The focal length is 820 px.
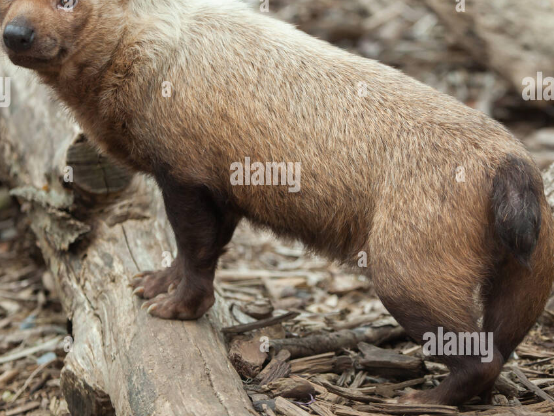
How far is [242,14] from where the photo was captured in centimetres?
545

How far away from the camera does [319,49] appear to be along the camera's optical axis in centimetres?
536

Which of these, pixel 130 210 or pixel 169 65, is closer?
pixel 169 65

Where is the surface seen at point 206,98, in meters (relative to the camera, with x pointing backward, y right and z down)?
(-5.03, -0.44, -0.67)

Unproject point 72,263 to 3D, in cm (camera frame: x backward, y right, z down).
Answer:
(-605, -151, 41)

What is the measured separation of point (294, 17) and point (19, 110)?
16.7 feet

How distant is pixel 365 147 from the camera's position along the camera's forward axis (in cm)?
487

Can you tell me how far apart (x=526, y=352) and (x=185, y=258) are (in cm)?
245

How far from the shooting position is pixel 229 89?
5053mm

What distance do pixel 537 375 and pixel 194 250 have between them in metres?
2.39

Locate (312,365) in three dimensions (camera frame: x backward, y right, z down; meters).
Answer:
(-5.40, 0.23, 1.04)

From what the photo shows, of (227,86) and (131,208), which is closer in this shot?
(227,86)

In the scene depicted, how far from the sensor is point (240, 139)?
4.99 meters

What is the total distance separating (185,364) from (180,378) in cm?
16

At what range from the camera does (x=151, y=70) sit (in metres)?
5.09

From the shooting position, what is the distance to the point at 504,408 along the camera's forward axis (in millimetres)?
4750

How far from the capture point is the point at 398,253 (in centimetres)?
462

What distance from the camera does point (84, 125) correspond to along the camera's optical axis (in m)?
5.43

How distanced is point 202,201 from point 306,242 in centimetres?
71

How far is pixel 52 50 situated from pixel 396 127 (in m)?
2.10

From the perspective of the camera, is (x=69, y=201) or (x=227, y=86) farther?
(x=69, y=201)
